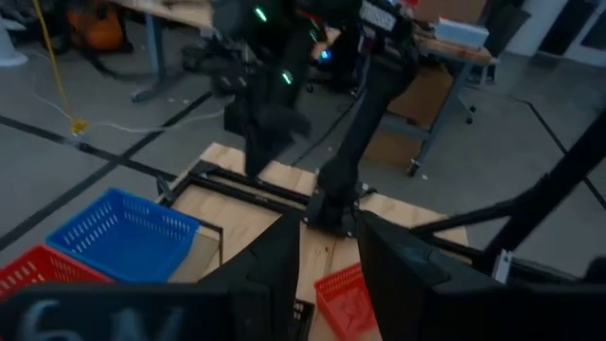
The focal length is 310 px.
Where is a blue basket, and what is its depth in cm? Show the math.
Position in the image: (127, 237)
Edges: (74, 216), (181, 259)
Size in pixels = sqrt((181 - 74)^2 + (259 - 216)^2) = 115 px
Real size ≈ 15.5 cm
Depth = focal length * real size / size in pixels = 310 * 15.5 / 115 = 41.8 cm
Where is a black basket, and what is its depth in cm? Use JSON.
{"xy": [304, 307], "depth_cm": 53.6}
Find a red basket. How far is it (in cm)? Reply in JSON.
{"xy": [342, 293], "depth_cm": 61.0}
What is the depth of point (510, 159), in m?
2.948
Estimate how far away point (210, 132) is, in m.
2.460
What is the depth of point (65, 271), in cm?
36.7
